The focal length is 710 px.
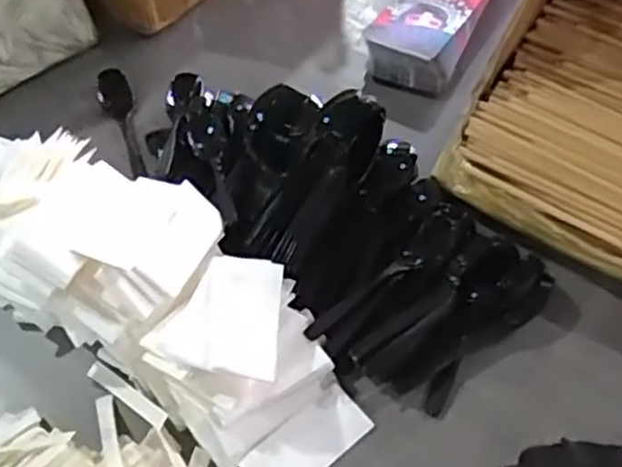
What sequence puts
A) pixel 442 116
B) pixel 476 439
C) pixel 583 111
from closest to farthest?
pixel 476 439, pixel 583 111, pixel 442 116

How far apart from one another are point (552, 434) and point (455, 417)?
71mm

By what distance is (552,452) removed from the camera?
451mm

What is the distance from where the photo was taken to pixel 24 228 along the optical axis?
52.9cm

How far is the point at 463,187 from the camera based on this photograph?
1.973 ft

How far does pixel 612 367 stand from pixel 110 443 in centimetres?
37.9

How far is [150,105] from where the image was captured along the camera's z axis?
71.7cm

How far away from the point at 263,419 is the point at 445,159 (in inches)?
10.98

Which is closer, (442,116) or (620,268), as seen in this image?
(620,268)

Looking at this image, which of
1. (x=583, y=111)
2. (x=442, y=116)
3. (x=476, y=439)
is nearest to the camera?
(x=476, y=439)

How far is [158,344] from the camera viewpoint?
0.48 m

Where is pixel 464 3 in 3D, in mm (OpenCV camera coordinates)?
(159, -238, 759)

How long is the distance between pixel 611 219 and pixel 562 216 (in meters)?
0.04

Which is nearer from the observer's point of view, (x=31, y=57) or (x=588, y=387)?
(x=588, y=387)

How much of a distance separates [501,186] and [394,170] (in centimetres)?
8.8

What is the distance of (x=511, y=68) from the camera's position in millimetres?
649

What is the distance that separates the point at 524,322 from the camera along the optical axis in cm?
55.5

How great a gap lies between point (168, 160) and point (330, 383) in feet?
0.84

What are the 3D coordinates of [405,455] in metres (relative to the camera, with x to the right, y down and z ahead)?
(0.068, 0.160, 0.502)

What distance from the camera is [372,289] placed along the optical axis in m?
0.56

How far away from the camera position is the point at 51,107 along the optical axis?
722mm

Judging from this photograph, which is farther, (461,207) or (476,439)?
(461,207)

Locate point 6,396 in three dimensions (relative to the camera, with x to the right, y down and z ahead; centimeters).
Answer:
(-24.3, 13.1, 55.4)
